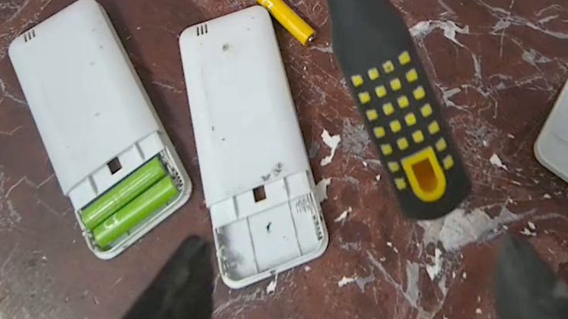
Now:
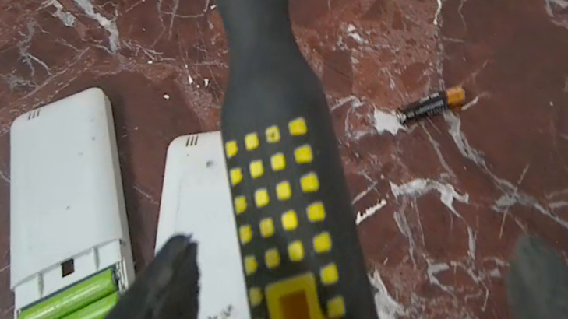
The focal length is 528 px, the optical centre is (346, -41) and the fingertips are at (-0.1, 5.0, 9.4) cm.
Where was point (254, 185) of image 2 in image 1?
[381, 101]
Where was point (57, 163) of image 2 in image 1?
[70, 76]
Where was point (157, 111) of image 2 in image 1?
[155, 8]
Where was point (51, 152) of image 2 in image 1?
[61, 68]
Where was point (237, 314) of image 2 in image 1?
[288, 168]
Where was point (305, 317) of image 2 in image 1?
[430, 172]
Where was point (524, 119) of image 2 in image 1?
out of view
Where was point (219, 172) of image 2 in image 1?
[240, 54]
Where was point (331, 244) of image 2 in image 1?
[439, 127]
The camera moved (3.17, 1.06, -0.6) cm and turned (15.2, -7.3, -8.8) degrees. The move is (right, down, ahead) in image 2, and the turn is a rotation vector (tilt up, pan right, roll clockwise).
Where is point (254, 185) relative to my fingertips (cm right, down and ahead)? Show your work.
Same point in image 1: (381, 101)
Lens distortion: small
With the camera's turn undone = (381, 101) rotated by (-15.2, 7.3, 8.8) degrees = (421, 280)
Disparity in x = 421 - 254 = 167 px
Pixels from centre = 421 - 346 = 75 px
Depth = (focal length * move right - pixels from centre * move ahead) / disparity = (528 * 3.17 - 75 * (-0.6)) / 167 = (1673.76 - (-45)) / 167 = 1718.76 / 167 = 10.3 cm
Right of the camera ~ -1.8 cm
Down from the camera ~ 4.1 cm
Offset = (right, down, depth) - fingertips = (-1.8, 4.1, 10.3) - (-0.1, 5.0, 9.4) = (-1.7, -0.9, 0.9) cm
If I closed now, would that point be between the fingertips? maybe
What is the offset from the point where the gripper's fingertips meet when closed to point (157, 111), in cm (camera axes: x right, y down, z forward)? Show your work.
Same point in image 1: (155, 8)
Lens distortion: small
With the camera's turn undone = (155, 8) rotated by (-15.2, 7.3, 8.8) degrees = (204, 125)
Disparity in x = 204 - 157 = 47 px
Pixels from centre = 204 - 346 = -142 px
Depth = (focal length * move right - pixels from centre * move ahead) / disparity = (528 * 3.17 - (-142) * (-0.6)) / 47 = (1673.76 - 85.2) / 47 = 1588.56 / 47 = 33.8 cm
Right of the camera ~ -12.1 cm
Down from the camera ~ 9.2 cm
Offset = (right, down, depth) - fingertips = (-12.1, 9.2, 33.8) - (-0.1, 5.0, 9.4) = (-12.0, 4.2, 24.4) cm
If I closed now, would that point be between the fingertips? no
